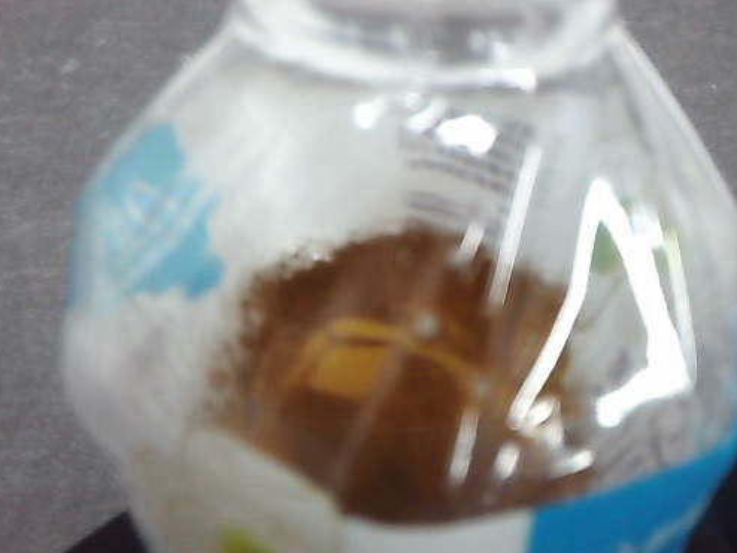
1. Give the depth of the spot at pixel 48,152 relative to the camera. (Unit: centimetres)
Looks like 34.3 centimetres.
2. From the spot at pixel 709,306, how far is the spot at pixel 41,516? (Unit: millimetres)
Estimated: 264 millimetres.
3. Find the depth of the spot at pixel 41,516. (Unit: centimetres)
Its depth is about 22.5 centimetres.
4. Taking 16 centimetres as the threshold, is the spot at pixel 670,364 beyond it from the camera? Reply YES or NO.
YES
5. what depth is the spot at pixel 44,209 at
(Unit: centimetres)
Roughly 31.7 centimetres from the viewpoint.
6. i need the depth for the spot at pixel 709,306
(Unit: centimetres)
Approximately 28.5 centimetres.
